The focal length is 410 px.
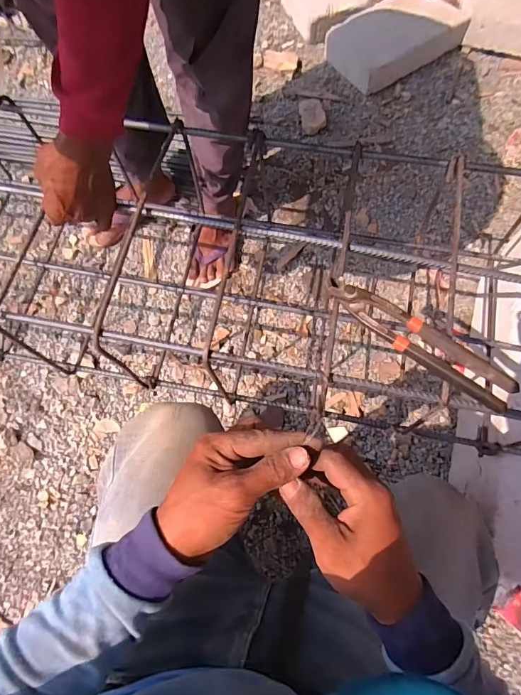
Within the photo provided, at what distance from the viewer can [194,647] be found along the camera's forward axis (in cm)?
40.3

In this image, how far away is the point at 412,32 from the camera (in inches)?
41.87

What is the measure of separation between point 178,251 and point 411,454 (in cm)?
67.3

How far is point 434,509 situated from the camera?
1.635 ft

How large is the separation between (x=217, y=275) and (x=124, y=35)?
0.55 meters

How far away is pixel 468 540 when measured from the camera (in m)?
0.48

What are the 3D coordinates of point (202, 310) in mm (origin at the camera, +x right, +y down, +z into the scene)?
(-127, -80, 904)

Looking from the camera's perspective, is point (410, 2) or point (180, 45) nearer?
point (180, 45)

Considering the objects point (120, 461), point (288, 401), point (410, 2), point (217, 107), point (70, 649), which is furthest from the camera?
point (410, 2)

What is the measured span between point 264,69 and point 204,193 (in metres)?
0.55

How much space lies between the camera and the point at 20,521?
0.76 metres

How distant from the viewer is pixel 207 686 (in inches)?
13.57

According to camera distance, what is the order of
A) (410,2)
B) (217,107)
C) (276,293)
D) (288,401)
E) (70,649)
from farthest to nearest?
(410,2)
(276,293)
(288,401)
(217,107)
(70,649)

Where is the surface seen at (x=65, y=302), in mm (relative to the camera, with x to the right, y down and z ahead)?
(-436, -100, 919)

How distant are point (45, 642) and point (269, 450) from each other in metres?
0.19

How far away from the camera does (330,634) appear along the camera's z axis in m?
0.43

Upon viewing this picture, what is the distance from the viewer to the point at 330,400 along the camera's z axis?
2.691ft

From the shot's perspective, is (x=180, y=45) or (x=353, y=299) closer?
(x=353, y=299)

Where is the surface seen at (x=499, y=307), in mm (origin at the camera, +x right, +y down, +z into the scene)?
(429, -71, 730)

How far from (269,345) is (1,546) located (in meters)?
0.64

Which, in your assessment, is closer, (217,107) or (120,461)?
(120,461)

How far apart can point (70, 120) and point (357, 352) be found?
63.5cm

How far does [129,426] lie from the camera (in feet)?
1.81
